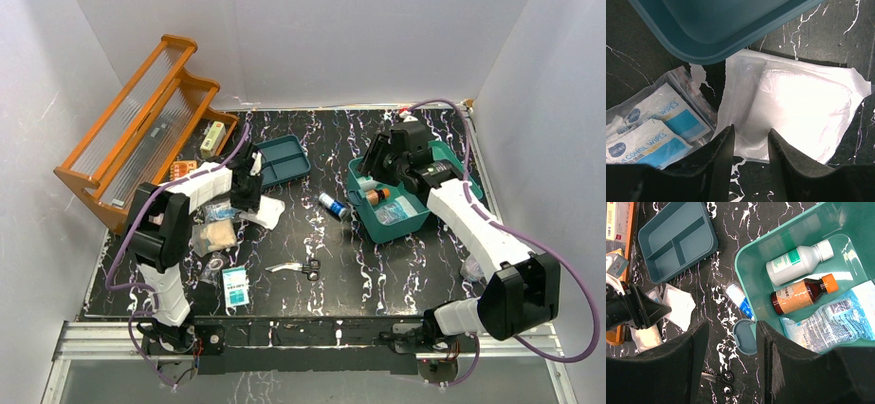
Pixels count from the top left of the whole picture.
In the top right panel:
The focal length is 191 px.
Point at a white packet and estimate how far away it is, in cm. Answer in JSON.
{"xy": [805, 110], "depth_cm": 14.2}
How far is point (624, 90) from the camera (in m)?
0.135
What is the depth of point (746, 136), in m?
0.152
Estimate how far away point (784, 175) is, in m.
0.070
